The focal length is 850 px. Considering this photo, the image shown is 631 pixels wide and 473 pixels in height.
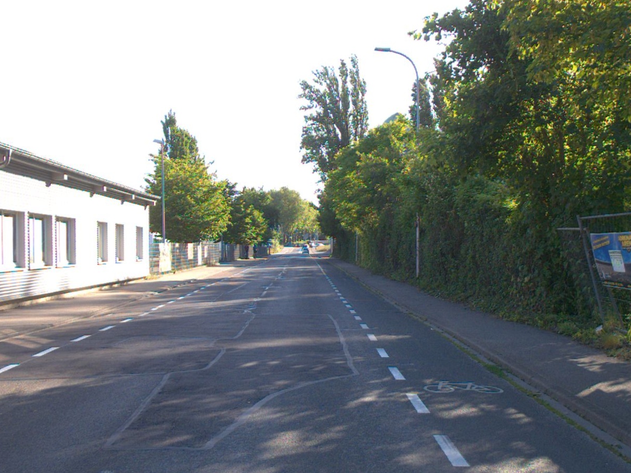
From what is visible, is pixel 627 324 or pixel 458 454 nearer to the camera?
pixel 458 454

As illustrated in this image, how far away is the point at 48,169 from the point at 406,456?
1897 centimetres

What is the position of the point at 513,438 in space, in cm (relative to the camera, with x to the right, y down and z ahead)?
(168, 163, 712)

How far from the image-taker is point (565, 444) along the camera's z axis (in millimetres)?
6905

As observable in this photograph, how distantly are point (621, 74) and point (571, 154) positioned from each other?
29.8 feet

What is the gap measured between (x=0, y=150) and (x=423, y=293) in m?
14.4

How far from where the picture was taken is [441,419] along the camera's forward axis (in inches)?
308

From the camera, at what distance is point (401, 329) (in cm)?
1611

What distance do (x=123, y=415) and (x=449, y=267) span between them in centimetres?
1863

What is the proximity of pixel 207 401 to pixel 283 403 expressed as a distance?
30.5 inches

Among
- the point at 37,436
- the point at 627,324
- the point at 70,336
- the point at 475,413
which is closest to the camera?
the point at 37,436

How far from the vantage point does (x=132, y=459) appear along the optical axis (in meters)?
6.36

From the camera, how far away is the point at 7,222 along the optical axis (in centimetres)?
2166

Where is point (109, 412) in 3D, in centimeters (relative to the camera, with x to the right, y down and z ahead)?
(-198, 161, 811)

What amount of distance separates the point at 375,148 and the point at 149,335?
36107 mm

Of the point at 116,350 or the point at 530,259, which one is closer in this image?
the point at 116,350

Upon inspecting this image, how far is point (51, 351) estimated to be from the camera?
13033 mm

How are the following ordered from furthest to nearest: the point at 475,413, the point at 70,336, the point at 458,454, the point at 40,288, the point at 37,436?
the point at 40,288 → the point at 70,336 → the point at 475,413 → the point at 37,436 → the point at 458,454

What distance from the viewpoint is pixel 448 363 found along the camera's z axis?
11625mm

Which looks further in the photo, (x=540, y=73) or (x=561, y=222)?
(x=561, y=222)

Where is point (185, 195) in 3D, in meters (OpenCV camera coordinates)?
(-8.53, -2.56, 55.60)

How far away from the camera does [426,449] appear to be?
6686 millimetres

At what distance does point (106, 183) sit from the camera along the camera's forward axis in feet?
96.3
